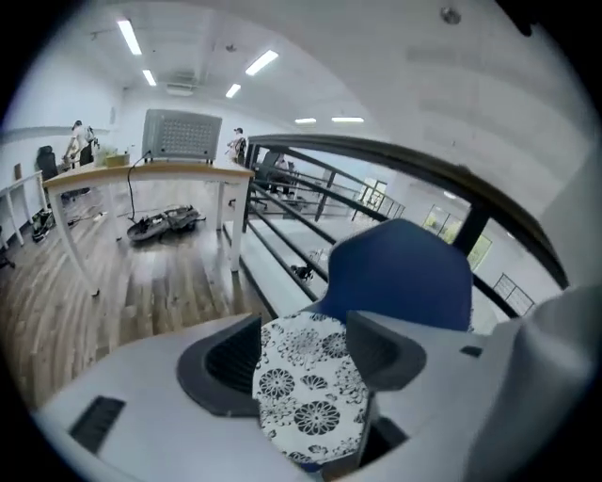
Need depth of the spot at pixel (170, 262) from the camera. 89.9 cm
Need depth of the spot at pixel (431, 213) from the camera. 435.7 cm
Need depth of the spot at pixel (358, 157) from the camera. 46.3 cm
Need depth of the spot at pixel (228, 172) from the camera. 66.2 cm
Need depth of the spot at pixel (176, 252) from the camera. 99.9 cm
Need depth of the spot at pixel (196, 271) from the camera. 93.1 cm
